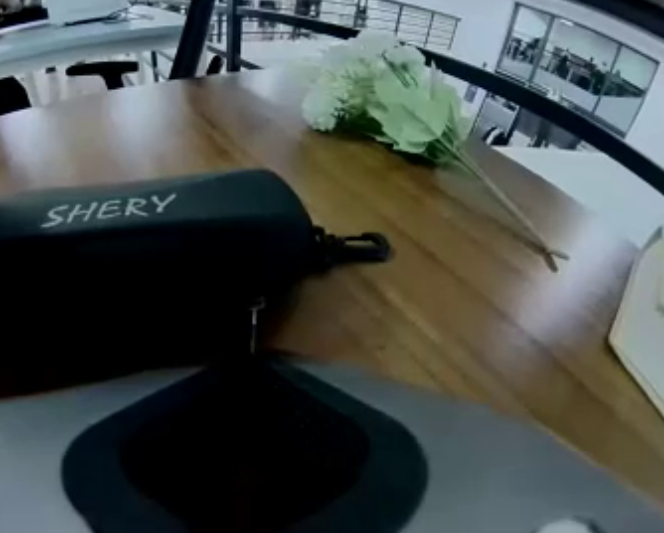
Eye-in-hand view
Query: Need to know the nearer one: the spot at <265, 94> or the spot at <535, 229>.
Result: That's the spot at <535, 229>.
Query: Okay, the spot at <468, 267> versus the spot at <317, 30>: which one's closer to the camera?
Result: I'd say the spot at <468, 267>.
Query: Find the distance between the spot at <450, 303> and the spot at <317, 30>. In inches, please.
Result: About 29.5 inches, straight-line.
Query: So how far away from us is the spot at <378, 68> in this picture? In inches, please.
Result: It's roughly 10.0 inches from the lens.
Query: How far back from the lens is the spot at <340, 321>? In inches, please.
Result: Close to 5.7 inches.
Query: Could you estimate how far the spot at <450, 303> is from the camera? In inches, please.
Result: Close to 6.5 inches.
